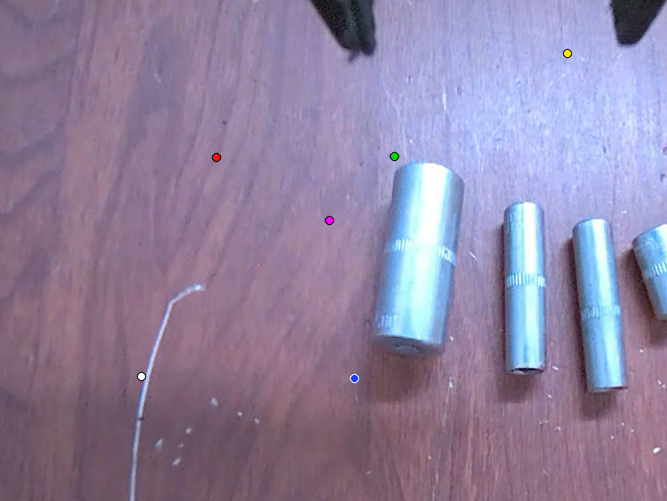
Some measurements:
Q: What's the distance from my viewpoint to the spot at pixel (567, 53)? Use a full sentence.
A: Looking through the camera, the spot at pixel (567, 53) is about 19.3 cm away.
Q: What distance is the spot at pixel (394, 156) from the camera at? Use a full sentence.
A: The depth of the spot at pixel (394, 156) is 18.5 cm.
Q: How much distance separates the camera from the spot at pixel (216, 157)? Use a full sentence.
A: The camera is separated from the spot at pixel (216, 157) by 18.8 cm.
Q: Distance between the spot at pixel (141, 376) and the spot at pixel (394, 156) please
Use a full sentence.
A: The spot at pixel (141, 376) and the spot at pixel (394, 156) are 8.9 cm apart.
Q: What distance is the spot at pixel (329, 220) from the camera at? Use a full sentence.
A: The spot at pixel (329, 220) appears at a camera distance of 18.0 cm.
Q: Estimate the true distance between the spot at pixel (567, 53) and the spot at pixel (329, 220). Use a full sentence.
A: From the spot at pixel (567, 53) to the spot at pixel (329, 220) it is 9.2 cm.
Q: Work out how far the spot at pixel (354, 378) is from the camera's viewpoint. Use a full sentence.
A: The z-distance from the camera to the spot at pixel (354, 378) is 16.5 cm.
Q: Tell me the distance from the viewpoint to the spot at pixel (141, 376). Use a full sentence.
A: Along the camera's viewing axis, the spot at pixel (141, 376) is 17.0 cm out.
